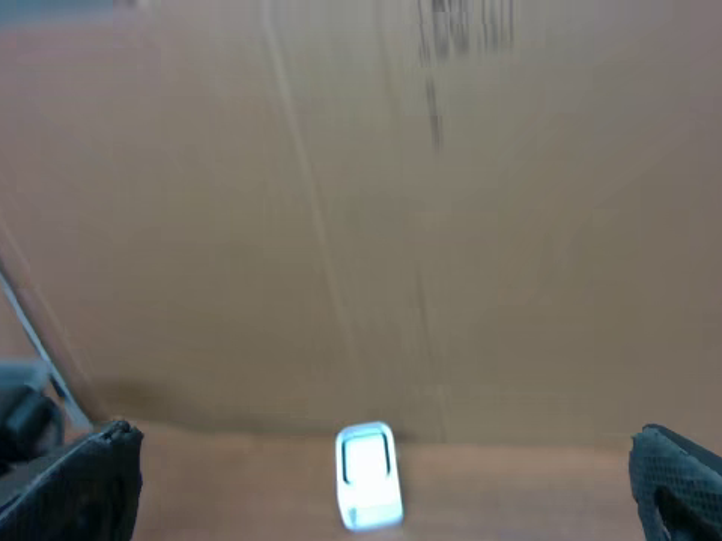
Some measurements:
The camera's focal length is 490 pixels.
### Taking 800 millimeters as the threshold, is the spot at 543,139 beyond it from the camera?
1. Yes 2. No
2

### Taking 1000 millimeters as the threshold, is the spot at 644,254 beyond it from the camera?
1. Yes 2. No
2

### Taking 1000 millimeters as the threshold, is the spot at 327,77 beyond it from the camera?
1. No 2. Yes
1

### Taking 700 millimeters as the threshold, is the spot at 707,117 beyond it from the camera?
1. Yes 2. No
2

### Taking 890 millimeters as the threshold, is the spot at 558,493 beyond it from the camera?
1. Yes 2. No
2

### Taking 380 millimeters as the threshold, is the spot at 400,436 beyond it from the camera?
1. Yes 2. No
1

